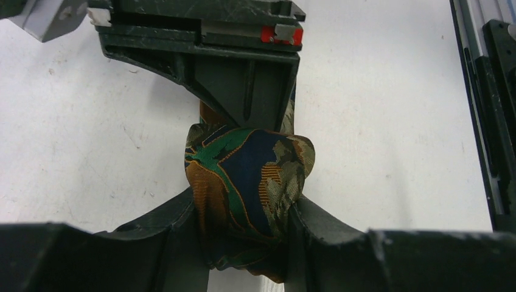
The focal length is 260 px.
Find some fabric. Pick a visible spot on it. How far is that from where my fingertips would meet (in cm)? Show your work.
Where the fingertips would meet: pixel (247, 179), depth ≈ 14.9 cm
Fabric: pixel (249, 164), depth ≈ 9.4 cm
Forward = object depth − fingertip depth = 9.4 − 14.9 = -5.5 cm
Right of the fingertips ≈ 0.3 cm
Down from the fingertips ≈ -1.1 cm
Straight-line distance = √(forward² + right² + down²) = √((-5.5)² + 0.3² + (-1.1)²) = 5.6 cm
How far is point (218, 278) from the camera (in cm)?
16.7
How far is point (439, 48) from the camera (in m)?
0.283
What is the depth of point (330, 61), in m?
0.249
